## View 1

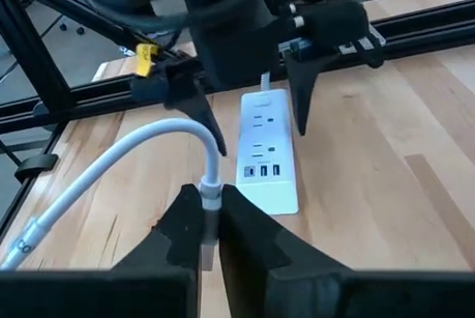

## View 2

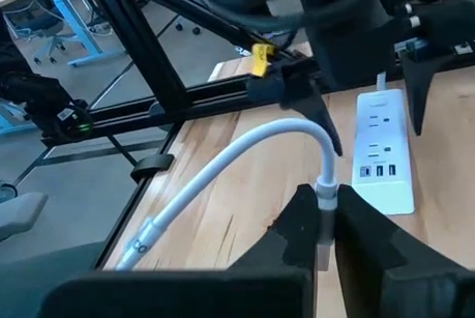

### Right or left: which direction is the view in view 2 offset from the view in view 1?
Left.

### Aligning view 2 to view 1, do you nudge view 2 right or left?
Left.

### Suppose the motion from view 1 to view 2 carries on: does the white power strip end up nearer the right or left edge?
Right.

